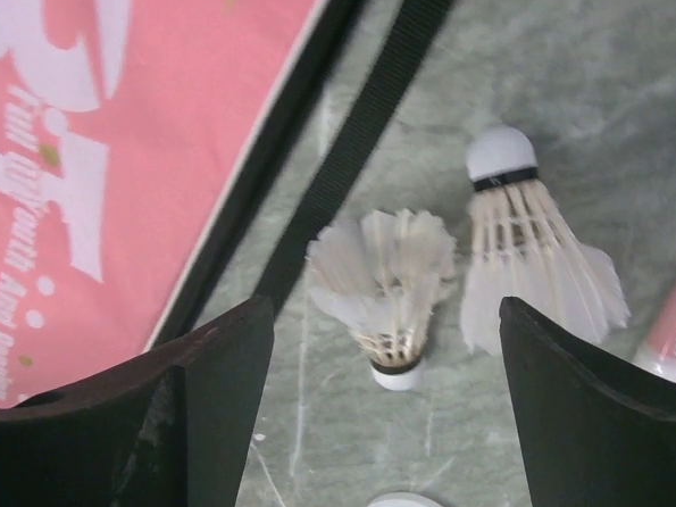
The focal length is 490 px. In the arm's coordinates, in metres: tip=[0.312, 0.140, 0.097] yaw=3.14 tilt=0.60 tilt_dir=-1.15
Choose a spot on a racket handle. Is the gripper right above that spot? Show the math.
Racket handle: pixel (668, 355)
Where the gripper would land: (441, 226)
Error right in the image ≈ 0.097 m
Error up in the image ≈ -0.041 m
Image right, in the arm's axes = (cos(yaw), sin(yaw)) = (cos(3.14), sin(3.14)) = (-1.000, 0.002)
Image up, in the arm's axes = (-sin(yaw), cos(yaw)) = (-0.002, -1.000)
Move = error right × image right + error up × image up = 0.097 × (-1.000, 0.002) + (-0.041) × (-0.002, -1.000) = (-0.097, 0.041) m
New position = tip + move = (0.312, 0.140) + (-0.097, 0.041) = (0.215, 0.181) m
Distance to move = √((-0.097)² + 0.041²) = 0.105 m
Lined up (within 0.02 m)? 0.105 ≥ 0.02, so no
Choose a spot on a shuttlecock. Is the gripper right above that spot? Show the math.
Shuttlecock: pixel (381, 260)
Where the gripper would land: (441, 226)
Error right in the image ≈ -0.028 m
Error up in the image ≈ -0.019 m
Image right, in the arm's axes = (cos(yaw), sin(yaw)) = (cos(3.14), sin(3.14)) = (-1.000, 0.002)
Image up, in the arm's axes = (-sin(yaw), cos(yaw)) = (-0.002, -1.000)
Move = error right × image right + error up × image up = -0.028 × (-1.000, 0.002) + (-0.019) × (-0.002, -1.000) = (0.028, 0.019) m
New position = tip + move = (0.312, 0.140) + (0.028, 0.019) = (0.340, 0.159) m
Distance to move = √(0.028² + 0.019²) = 0.034 m
Lined up (within 0.02 m)? 0.034 ≥ 0.02, so no
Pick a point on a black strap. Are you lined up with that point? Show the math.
Black strap: pixel (320, 201)
Where the gripper would land: (441, 226)
Error right in the image ≈ -0.059 m
Error up in the image ≈ 0.008 m
Image right, in the arm's axes = (cos(yaw), sin(yaw)) = (cos(3.14), sin(3.14)) = (-1.000, 0.002)
Image up, in the arm's axes = (-sin(yaw), cos(yaw)) = (-0.002, -1.000)
Move = error right × image right + error up × image up = -0.059 × (-1.000, 0.002) + 0.008 × (-0.002, -1.000) = (0.059, -0.008) m
New position = tip + move = (0.312, 0.140) + (0.059, -0.008) = (0.371, 0.132) m
Distance to move = √(0.059² + (-0.008)²) = 0.060 m
Lined up (within 0.02 m)? 0.060 ≥ 0.02, so no
